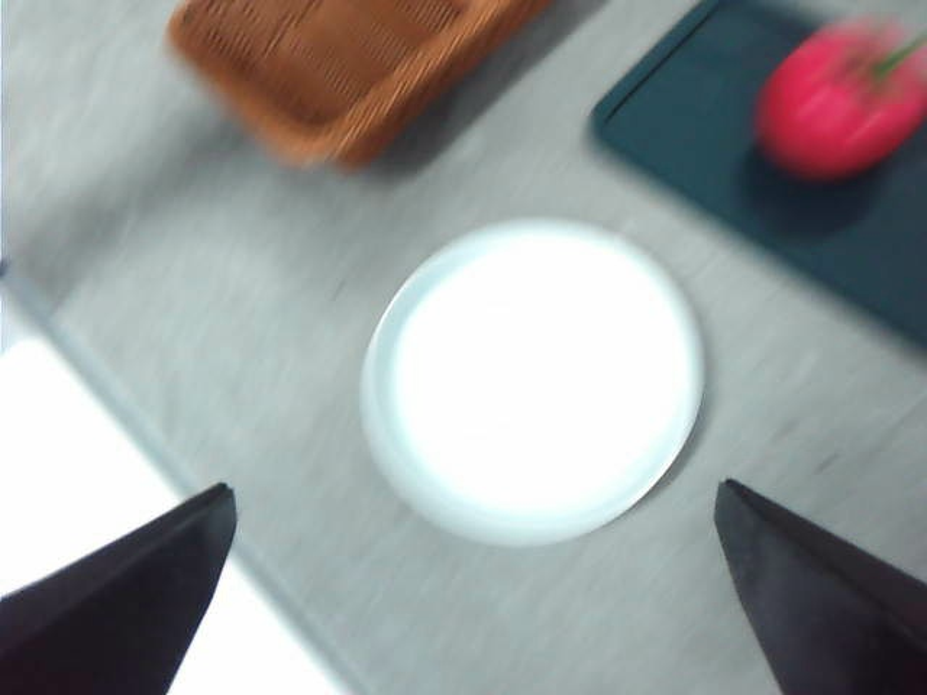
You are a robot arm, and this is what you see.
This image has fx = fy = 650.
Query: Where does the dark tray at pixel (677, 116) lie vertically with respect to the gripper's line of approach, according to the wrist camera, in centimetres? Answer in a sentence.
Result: Looking through the wrist camera, the vertical separation between the gripper's forward line and the dark tray at pixel (677, 116) is 5.7 cm up.
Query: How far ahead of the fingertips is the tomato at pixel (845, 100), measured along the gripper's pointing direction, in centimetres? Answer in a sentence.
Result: Looking down the gripper's axis, the fingertips are behind the tomato at pixel (845, 100) by 25.0 cm.
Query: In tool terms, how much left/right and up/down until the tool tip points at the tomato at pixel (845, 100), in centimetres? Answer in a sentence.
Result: The planar move that aligns the end effector with the tomato at pixel (845, 100) is 18.7 cm right and 6.8 cm up.
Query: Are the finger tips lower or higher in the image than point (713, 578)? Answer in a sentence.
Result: The finger tips are higher in the image.
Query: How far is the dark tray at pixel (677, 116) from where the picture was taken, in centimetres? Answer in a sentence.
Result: The depth of the dark tray at pixel (677, 116) is 41.7 cm.
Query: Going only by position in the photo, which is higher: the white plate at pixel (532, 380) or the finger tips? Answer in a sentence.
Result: In the photo, the white plate at pixel (532, 380) appears higher than the finger tips.
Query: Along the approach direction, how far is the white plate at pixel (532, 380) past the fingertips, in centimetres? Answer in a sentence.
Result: The along-axis distance from the fingertips to the white plate at pixel (532, 380) works out to 24.0 cm.
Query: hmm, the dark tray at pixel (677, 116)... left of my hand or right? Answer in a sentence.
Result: With the gripper as reference, the dark tray at pixel (677, 116) sits to the right.
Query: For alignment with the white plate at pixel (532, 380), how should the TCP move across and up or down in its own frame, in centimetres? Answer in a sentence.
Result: To center the white plate at pixel (532, 380) on the tool axis, the gripper moves 3.3 cm right and 8.3 cm down.
